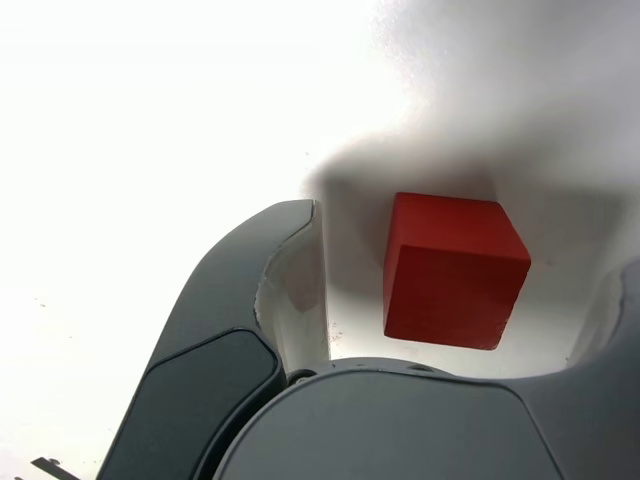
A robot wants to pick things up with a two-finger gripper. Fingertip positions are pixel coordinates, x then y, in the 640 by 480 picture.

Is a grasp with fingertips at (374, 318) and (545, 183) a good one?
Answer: Yes

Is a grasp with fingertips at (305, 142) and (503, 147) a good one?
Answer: No

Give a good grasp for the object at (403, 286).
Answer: [[356, 275], [536, 218]]

